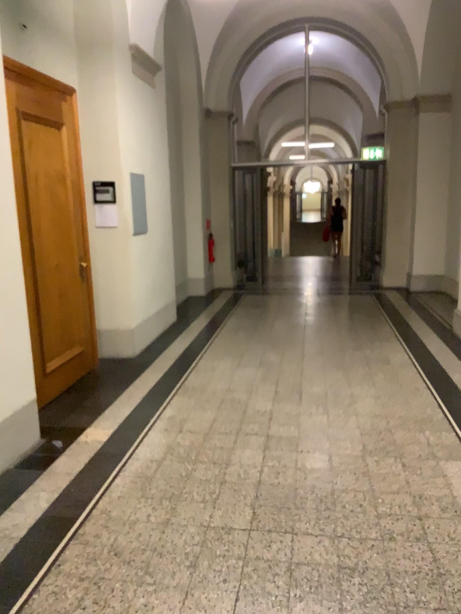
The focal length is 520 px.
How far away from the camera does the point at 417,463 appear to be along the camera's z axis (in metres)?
2.96

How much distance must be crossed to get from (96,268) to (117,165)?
1.01 m

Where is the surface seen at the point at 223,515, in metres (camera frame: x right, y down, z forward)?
(-0.03, 1.05, 2.52)

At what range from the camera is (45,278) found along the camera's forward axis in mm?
3963

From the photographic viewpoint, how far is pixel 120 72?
15.9 feet

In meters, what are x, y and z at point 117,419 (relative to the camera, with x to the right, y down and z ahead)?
(-0.80, 0.85, 3.68)

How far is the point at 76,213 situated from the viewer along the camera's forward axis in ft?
15.1

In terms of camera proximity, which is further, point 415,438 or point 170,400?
point 170,400

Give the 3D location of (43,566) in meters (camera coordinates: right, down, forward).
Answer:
(-0.79, 1.13, 2.19)

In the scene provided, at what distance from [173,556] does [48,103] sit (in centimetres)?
340

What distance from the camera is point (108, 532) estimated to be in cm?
242

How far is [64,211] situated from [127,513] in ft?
8.62

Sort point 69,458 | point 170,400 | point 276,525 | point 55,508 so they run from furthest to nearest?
point 170,400 > point 69,458 > point 55,508 > point 276,525

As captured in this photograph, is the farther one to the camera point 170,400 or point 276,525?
point 170,400

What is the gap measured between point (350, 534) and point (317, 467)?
602 mm

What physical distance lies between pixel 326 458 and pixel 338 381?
135 cm

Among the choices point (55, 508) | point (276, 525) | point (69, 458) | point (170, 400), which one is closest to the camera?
point (276, 525)

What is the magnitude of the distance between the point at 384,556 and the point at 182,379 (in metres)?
2.56

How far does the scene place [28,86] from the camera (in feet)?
12.0

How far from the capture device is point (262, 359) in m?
4.98

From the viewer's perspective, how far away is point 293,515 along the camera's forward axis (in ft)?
8.24

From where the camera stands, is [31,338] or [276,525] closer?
[276,525]

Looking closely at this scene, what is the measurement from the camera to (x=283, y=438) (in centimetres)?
331
